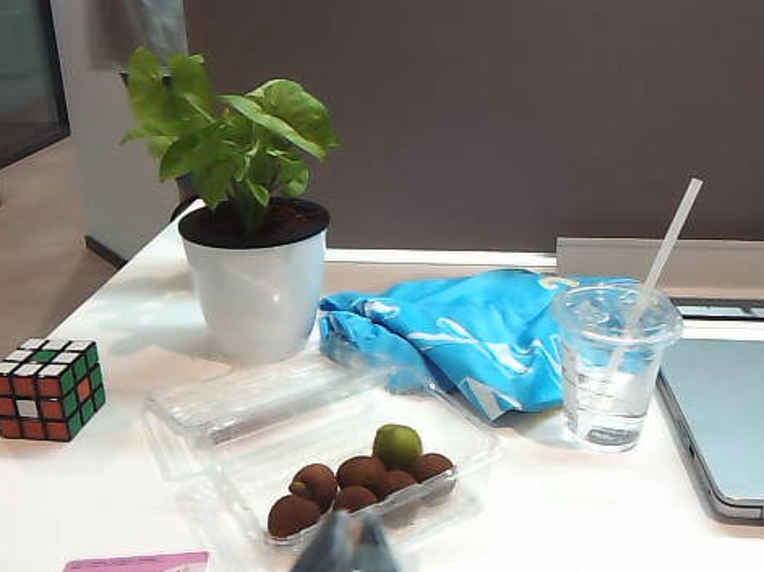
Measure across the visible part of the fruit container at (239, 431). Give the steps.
Physical size ≈ 25.4 cm
Edges: (160, 458), (497, 442)
Size in the image = √((497 - 160)² + (458 - 442)²) = 337 px
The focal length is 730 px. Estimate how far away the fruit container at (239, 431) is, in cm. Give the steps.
Distance = focal length × physical size / size in the image = 730 × 25.4 / 337 = 55.0 cm
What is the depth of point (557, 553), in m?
0.466
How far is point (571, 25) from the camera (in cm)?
79.1
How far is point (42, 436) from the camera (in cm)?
57.3
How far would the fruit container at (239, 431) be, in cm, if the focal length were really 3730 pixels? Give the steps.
Distance = focal length × physical size / size in the image = 3730 × 25.4 / 337 = 281.1 cm
